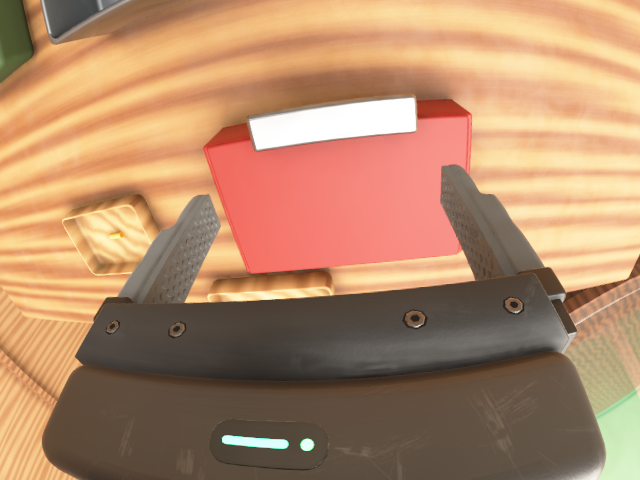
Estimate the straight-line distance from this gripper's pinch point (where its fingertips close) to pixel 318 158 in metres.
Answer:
0.106

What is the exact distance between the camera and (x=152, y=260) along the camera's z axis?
112mm

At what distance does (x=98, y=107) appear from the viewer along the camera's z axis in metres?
0.276

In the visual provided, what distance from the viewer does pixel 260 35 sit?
0.239 meters

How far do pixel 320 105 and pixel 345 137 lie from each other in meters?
0.029

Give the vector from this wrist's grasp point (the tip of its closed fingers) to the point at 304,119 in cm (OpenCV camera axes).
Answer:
(-1.2, -6.2, 6.1)

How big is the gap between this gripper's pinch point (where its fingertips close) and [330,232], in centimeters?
13.9

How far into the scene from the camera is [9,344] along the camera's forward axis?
996mm

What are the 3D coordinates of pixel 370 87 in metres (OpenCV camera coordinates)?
(0.045, -0.135, 0.264)

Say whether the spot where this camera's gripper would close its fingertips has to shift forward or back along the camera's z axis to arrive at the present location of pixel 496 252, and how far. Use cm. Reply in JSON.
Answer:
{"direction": "back", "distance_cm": 6.4}

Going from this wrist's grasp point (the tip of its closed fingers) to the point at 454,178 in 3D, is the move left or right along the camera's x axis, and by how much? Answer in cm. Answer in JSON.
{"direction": "right", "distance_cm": 5.4}

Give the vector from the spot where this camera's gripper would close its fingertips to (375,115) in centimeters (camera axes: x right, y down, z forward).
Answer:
(3.6, -6.4, 5.6)

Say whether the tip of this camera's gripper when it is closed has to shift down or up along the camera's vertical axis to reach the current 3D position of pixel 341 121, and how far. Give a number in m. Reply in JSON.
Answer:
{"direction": "up", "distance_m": 0.060}

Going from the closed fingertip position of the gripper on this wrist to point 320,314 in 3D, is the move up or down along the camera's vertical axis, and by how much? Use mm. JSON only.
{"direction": "down", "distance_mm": 36}

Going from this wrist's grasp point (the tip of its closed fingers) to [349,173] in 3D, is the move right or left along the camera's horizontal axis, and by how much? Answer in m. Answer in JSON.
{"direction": "right", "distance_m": 0.022}

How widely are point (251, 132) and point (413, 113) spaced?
11.4 cm

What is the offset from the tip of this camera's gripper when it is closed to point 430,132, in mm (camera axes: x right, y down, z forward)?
(82, -61, 78)

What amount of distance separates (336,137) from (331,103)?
0.081 feet

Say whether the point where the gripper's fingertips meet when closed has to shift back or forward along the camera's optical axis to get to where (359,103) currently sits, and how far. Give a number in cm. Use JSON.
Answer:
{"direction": "forward", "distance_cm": 5.2}

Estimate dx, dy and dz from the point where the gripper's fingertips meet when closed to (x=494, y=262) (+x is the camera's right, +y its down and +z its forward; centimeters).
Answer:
(5.0, 2.7, -6.4)
